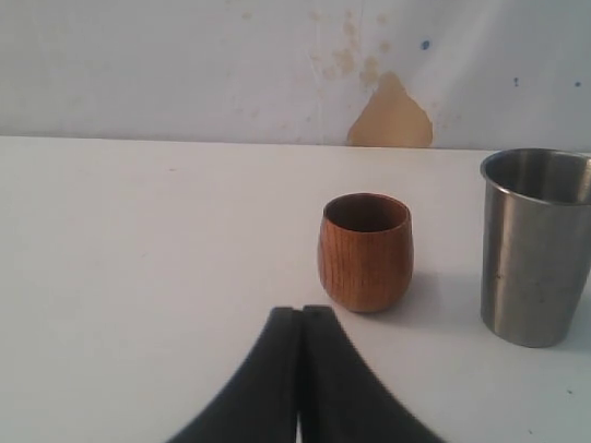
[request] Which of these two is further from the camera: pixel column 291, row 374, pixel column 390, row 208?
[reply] pixel column 390, row 208
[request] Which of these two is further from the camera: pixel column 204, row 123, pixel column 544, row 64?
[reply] pixel column 204, row 123
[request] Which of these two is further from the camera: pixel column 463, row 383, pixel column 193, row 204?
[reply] pixel column 193, row 204
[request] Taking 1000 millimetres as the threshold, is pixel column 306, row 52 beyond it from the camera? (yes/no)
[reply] no
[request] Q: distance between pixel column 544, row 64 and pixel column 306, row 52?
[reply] roughly 288 millimetres
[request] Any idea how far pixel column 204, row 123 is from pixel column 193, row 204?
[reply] roughly 195 millimetres
